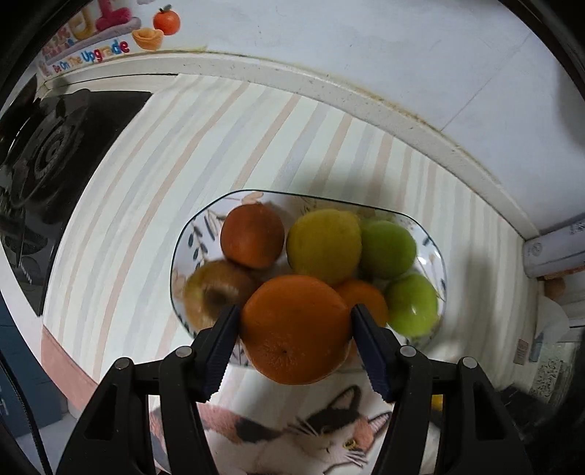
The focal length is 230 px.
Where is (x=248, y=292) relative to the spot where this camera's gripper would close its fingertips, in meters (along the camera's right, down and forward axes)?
(-0.031, -0.005, 0.020)

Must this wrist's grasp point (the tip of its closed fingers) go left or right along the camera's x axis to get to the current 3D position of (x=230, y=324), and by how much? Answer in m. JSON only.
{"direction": "left", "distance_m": 0.029}

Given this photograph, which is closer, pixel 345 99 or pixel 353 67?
pixel 353 67

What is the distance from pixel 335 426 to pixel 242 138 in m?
0.351

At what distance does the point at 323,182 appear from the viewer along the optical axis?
243mm

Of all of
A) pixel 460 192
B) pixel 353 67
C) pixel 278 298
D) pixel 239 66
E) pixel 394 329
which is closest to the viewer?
pixel 278 298

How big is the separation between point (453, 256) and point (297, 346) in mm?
263

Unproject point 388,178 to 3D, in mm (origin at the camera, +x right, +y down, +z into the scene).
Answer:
(118, -88, 256)

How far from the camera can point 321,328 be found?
97 mm

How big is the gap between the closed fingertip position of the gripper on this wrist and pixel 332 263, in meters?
0.050

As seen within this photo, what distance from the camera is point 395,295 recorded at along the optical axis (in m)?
0.177

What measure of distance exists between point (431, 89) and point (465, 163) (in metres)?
0.127

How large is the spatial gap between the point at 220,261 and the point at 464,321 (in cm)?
30.9

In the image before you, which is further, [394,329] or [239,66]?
[239,66]

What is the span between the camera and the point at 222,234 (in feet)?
0.556

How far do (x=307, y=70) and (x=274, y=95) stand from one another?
0.061 metres

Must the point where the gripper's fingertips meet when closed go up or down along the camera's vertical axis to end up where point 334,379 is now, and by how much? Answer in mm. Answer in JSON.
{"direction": "down", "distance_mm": 98}

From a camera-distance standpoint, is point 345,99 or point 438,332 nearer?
point 438,332

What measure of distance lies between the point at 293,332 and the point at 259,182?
180 mm

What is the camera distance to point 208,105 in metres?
0.250

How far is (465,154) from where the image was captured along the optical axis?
0.238 m

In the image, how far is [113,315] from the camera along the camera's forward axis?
0.599 ft

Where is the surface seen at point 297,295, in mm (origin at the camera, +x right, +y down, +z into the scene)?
(2, 22, 103)

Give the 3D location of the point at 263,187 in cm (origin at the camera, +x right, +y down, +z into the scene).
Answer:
(-3.3, -6.5, 23.3)

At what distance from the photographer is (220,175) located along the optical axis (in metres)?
0.230

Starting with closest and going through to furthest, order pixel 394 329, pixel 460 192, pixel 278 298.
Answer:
pixel 278 298, pixel 394 329, pixel 460 192

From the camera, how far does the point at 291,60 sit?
0.223 meters
